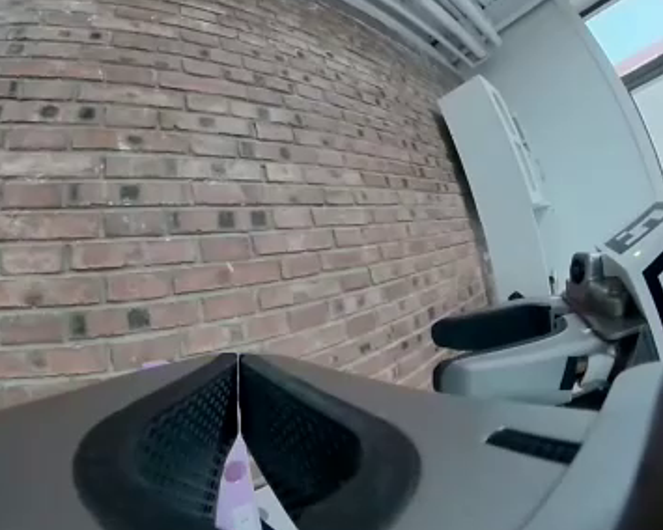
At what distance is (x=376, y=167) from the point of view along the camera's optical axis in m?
0.97

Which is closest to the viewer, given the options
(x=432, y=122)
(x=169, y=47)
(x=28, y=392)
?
(x=28, y=392)

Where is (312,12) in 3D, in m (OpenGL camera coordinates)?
(-0.009, 1.105, -0.961)

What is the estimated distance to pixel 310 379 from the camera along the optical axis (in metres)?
0.10

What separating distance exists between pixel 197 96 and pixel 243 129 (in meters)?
0.14

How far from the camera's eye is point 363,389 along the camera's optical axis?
0.307 feet

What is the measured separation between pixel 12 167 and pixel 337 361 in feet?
2.70

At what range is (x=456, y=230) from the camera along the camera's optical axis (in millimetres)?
1313

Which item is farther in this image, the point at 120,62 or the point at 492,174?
the point at 492,174

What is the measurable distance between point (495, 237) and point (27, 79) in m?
1.79

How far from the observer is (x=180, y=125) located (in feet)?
1.65

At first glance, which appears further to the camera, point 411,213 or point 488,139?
point 488,139

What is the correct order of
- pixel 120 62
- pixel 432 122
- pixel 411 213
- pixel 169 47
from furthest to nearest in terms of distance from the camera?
pixel 432 122 → pixel 411 213 → pixel 169 47 → pixel 120 62

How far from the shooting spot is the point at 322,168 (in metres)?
0.78

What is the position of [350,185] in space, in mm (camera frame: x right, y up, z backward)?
(63, 238, -850)

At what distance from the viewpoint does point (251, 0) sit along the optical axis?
72.4 cm

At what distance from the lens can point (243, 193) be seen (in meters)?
0.60

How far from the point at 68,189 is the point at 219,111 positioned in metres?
0.40

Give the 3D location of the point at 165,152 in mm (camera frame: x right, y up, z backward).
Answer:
(-335, 230, -476)

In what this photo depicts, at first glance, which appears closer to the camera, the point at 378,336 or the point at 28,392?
the point at 28,392

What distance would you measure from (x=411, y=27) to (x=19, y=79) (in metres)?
2.42

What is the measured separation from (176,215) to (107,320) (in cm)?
23.7

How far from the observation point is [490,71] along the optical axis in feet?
7.13
